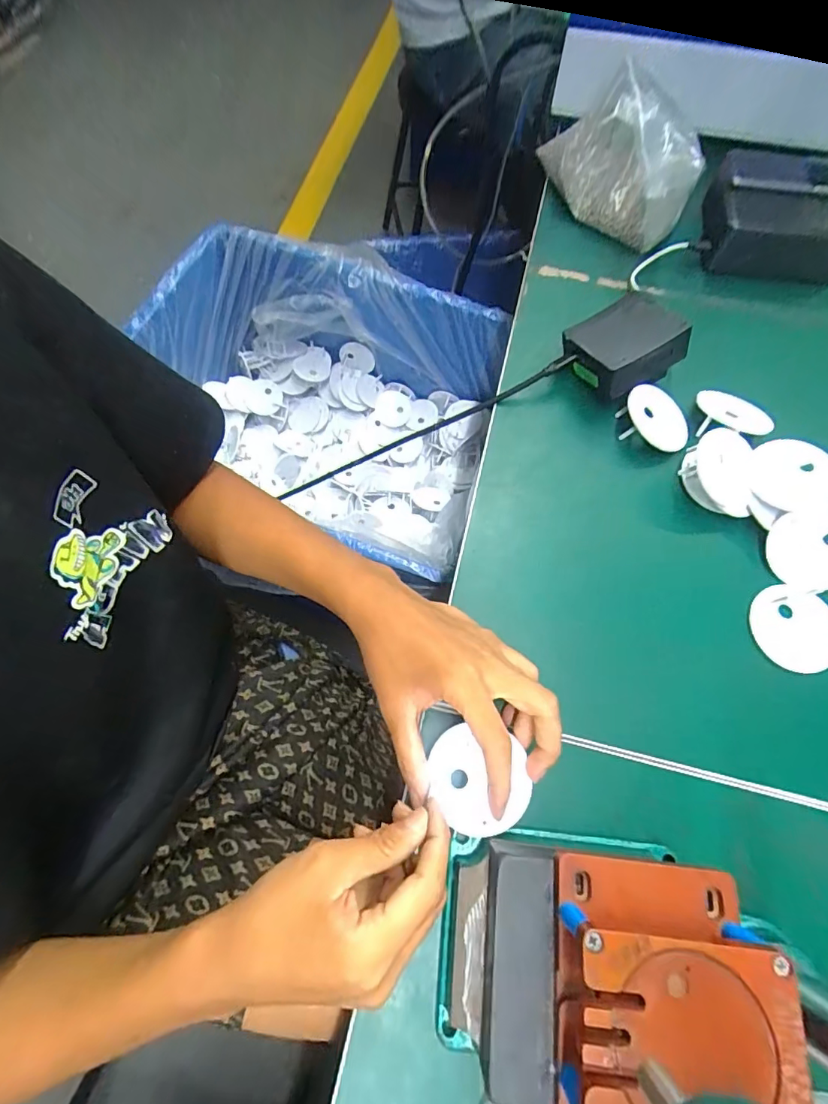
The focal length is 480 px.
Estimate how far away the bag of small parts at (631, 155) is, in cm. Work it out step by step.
Opposite edges: (679, 109), (575, 220)
Actual span ≈ 14.8 cm
Span in pixels = √((679 − 575)² + (220 − 109)²) = 152 px
Depth = focal length × actual span ÷ span in pixels = 480 × 14.8 ÷ 152 = 46.7 cm
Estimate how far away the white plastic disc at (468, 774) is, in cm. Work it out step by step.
Opposite edges: (466, 723), (466, 837)
Actual span ≈ 6.9 cm
Span in pixels = 837 − 723 = 114 px
Depth = focal length × actual span ÷ span in pixels = 480 × 6.9 ÷ 114 = 29.1 cm
